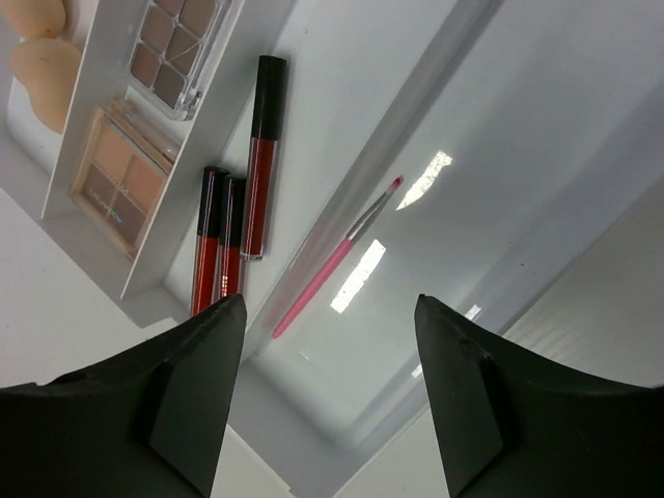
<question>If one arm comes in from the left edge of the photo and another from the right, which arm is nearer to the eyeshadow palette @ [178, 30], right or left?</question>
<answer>left</answer>
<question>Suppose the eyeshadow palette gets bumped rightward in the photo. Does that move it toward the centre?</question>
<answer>yes</answer>
